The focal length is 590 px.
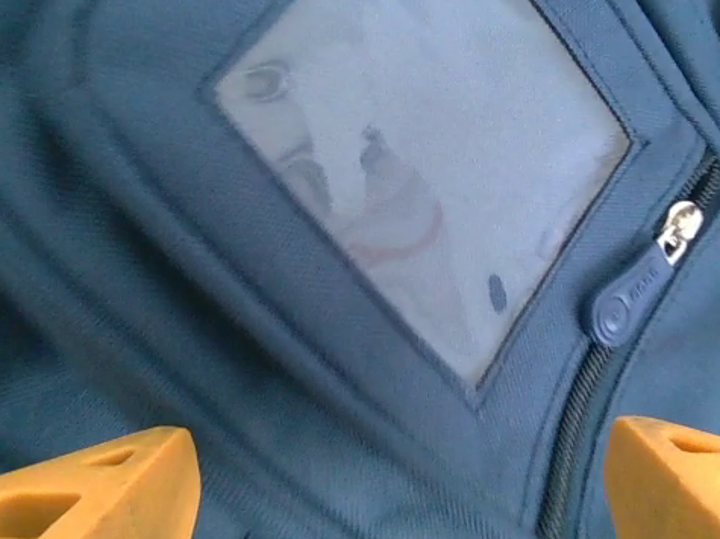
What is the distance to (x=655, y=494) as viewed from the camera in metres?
0.08

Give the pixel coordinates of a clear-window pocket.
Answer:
(428,161)

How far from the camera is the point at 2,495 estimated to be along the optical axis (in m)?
0.07

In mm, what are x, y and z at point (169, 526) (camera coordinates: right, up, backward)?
(-27, -37, -88)

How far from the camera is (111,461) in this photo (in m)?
0.08

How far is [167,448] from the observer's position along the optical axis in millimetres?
88

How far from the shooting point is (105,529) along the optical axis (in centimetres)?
7.1

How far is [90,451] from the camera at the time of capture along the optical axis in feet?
0.28

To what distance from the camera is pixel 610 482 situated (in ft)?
0.31

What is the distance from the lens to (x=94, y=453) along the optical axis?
3.32 inches
